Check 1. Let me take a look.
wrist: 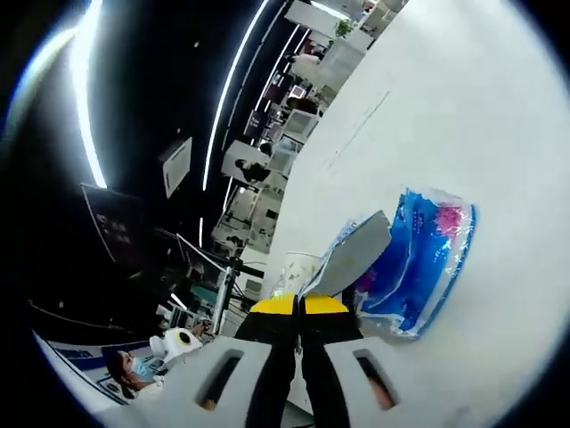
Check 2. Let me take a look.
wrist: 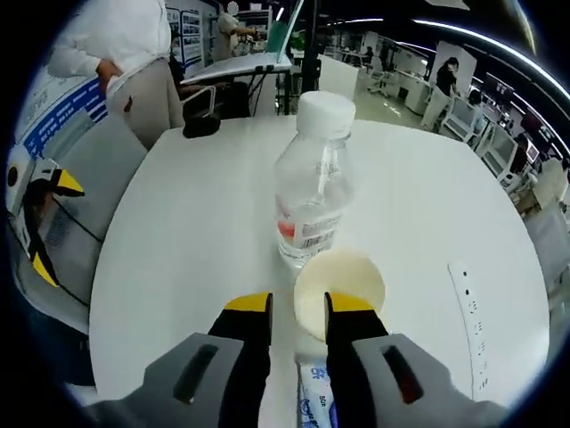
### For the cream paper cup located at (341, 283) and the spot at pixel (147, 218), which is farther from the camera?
It would be the spot at pixel (147, 218).

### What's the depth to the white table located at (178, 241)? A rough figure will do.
Its depth is about 9 in.

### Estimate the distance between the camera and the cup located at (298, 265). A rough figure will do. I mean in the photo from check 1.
That's 12 in.

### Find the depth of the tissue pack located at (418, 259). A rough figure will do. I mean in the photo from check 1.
Roughly 6 in.

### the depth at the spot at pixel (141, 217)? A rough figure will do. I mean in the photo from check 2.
Estimated at 9 in.

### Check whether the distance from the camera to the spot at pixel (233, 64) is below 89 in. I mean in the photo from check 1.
no

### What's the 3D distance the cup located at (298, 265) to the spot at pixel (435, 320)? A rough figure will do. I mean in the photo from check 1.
roughly 9 in

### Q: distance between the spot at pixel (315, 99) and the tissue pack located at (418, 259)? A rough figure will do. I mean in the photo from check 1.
Roughly 127 in.

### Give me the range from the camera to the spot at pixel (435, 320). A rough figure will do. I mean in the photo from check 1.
It's roughly 4 in from the lens.

